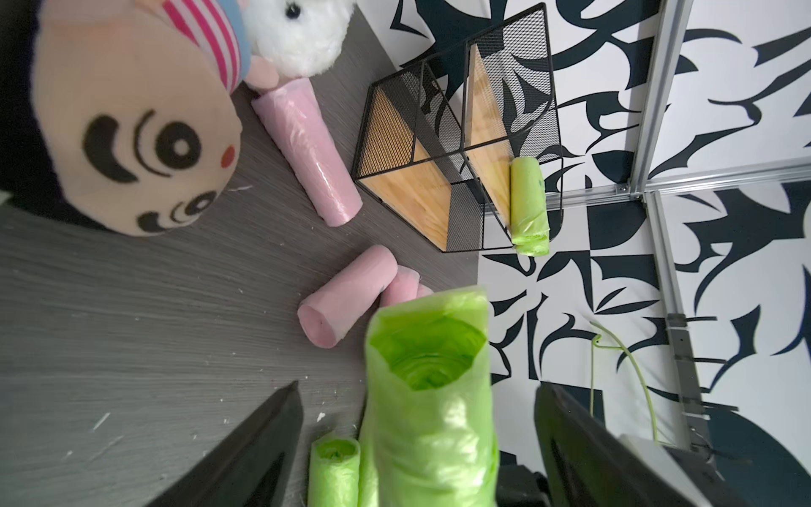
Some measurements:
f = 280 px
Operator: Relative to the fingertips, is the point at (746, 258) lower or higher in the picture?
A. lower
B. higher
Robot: B
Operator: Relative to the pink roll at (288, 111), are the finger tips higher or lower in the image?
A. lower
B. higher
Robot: A
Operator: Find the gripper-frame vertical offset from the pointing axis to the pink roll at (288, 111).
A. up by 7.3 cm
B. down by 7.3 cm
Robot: A
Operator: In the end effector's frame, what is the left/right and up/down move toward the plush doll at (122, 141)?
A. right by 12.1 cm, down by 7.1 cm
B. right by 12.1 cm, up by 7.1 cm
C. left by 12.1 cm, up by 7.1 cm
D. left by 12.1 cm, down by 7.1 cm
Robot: C
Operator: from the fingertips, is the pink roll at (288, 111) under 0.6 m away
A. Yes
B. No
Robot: A
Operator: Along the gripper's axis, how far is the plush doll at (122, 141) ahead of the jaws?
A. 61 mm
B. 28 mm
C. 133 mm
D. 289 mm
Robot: A
